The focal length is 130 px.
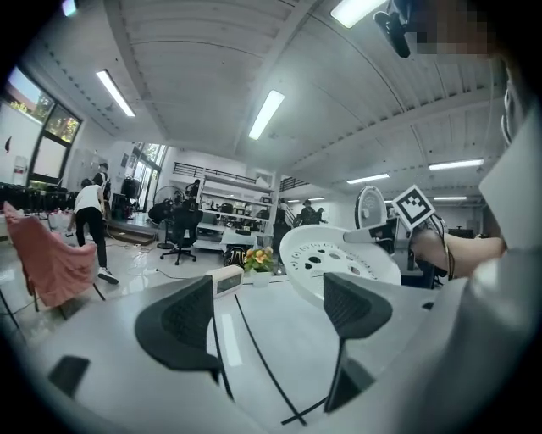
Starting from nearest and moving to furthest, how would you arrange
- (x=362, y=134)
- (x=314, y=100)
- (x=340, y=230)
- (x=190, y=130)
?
(x=340, y=230) < (x=314, y=100) < (x=362, y=134) < (x=190, y=130)

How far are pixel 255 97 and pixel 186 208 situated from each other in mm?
2091

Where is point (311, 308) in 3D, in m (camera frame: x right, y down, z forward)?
(0.136, 0.309, 0.356)

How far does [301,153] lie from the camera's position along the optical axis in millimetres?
3178

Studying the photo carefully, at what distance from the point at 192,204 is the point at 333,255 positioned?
2.322 meters

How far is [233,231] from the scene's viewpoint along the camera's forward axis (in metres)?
2.598

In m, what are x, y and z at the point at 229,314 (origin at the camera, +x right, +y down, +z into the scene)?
(-0.109, 0.266, 0.279)

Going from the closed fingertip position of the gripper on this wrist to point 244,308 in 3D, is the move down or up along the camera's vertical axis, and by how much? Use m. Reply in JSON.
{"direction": "down", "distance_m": 0.219}

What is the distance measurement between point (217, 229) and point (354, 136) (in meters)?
3.588

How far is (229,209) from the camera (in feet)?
10.311

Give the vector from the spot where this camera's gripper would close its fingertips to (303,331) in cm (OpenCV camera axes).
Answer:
(7.8, 24.5, 14.4)

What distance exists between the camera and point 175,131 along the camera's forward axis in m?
2.496

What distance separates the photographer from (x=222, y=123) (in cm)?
223.1

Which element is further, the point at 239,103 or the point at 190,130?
the point at 190,130

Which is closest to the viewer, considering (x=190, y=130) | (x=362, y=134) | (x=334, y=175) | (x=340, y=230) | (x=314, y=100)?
(x=340, y=230)

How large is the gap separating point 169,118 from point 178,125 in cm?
27.5

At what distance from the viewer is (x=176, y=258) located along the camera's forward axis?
2.125m

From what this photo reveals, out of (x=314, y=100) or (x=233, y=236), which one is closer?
(x=314, y=100)

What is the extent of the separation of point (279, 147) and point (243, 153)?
1.147m

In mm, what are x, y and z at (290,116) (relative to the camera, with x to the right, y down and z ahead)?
(375, -1769, 1951)

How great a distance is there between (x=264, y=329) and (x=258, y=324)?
0.022 m

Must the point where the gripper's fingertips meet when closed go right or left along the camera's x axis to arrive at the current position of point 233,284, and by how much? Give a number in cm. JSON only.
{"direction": "left", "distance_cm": 13.2}

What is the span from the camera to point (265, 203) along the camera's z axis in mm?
3404

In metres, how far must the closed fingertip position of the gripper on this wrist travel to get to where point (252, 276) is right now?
0.391

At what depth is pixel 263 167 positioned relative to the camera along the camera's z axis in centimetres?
383.5

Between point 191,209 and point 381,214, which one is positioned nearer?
point 381,214

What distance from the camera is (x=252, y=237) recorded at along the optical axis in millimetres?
2573
